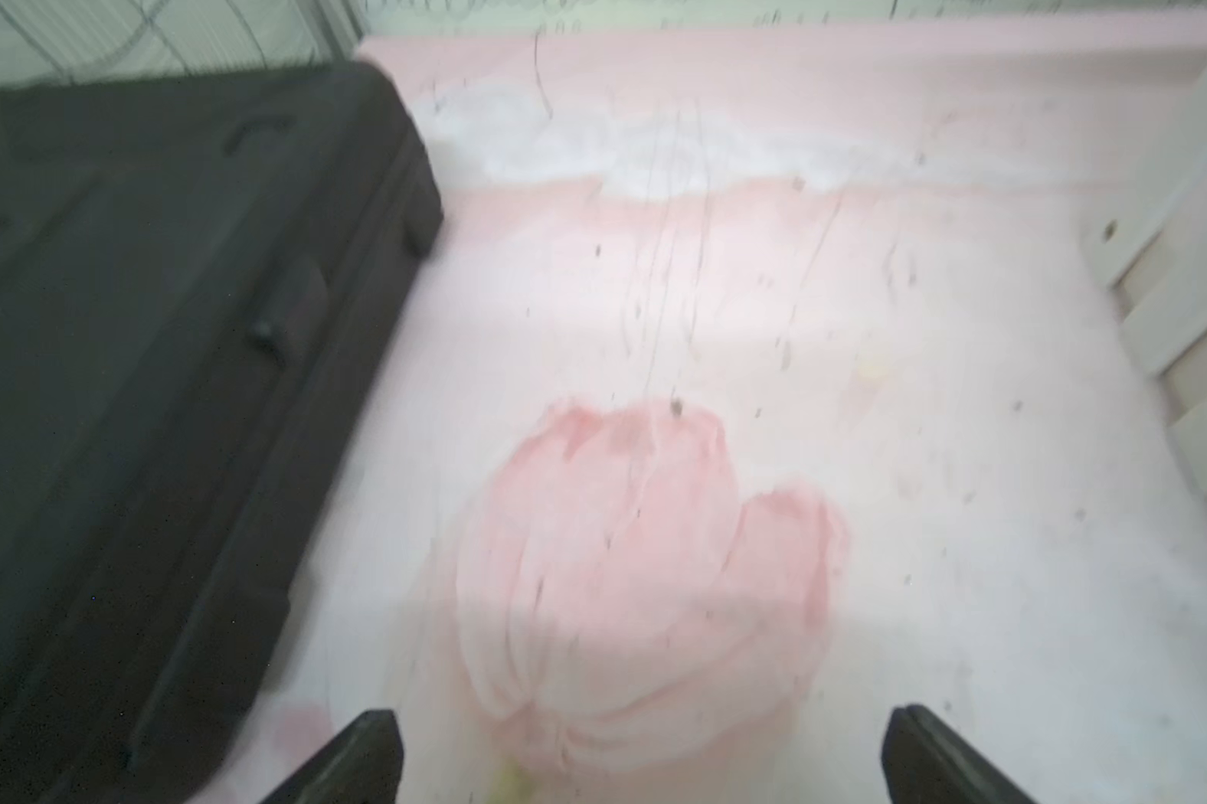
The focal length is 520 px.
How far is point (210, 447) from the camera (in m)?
0.123
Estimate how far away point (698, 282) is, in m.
0.207
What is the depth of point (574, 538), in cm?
15.5
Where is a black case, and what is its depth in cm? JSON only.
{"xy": [174, 239], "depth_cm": 14.1}
